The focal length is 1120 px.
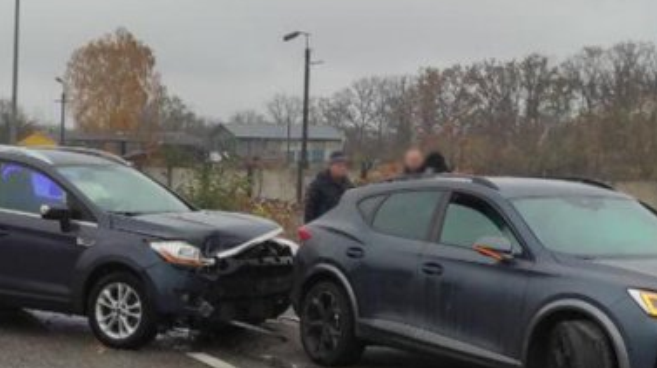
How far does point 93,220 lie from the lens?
31.2ft

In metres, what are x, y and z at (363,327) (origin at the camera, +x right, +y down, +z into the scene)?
(0.26, 1.06, 8.28)

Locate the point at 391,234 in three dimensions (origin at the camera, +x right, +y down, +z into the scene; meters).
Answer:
(0.47, 0.38, 8.33)

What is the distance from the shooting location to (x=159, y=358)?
893 centimetres

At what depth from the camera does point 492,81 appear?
61659mm

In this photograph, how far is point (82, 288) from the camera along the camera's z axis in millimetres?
9423

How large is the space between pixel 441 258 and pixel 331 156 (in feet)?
14.2

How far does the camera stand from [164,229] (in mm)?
9232

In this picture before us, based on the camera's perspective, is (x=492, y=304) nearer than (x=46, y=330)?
Yes

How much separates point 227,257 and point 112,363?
4.23 feet

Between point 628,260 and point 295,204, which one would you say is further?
point 295,204

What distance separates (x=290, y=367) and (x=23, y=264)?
2.69 meters

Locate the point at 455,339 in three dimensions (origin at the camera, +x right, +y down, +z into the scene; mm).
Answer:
(851, 1038, 7480)

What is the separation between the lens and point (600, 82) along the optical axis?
197 feet

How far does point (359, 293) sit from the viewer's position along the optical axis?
27.4 ft

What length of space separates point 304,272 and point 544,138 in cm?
3585

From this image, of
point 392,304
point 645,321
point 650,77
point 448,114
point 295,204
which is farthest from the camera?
point 650,77

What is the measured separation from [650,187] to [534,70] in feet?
116

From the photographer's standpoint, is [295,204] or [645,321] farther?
[295,204]

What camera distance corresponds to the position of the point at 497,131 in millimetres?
44666

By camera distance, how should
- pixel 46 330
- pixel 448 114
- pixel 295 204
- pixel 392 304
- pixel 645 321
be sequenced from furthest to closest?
pixel 448 114 > pixel 295 204 > pixel 46 330 > pixel 392 304 > pixel 645 321

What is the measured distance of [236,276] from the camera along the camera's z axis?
30.6ft

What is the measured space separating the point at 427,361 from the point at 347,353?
2.78 feet
